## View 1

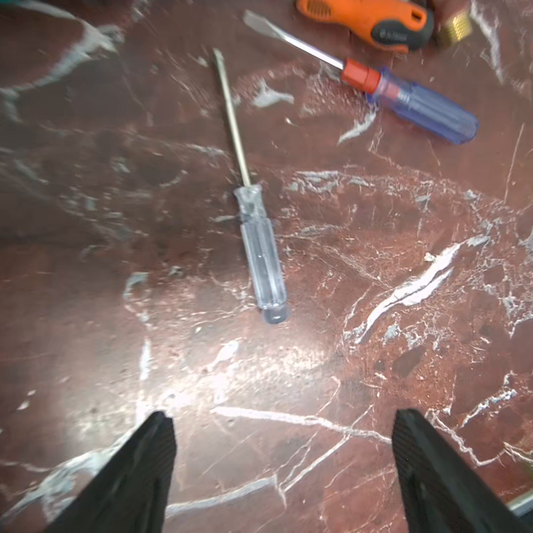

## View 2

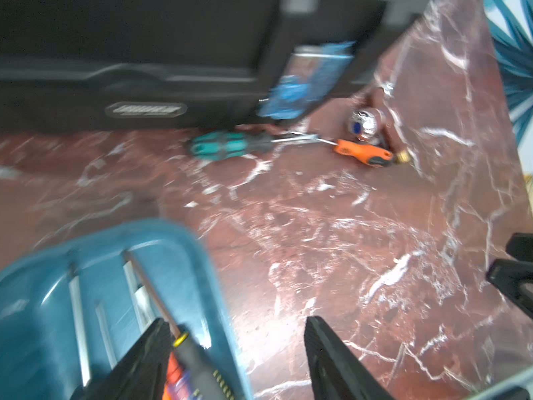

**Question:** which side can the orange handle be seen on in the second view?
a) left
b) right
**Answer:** b

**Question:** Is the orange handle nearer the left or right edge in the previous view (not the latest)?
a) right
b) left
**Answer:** a

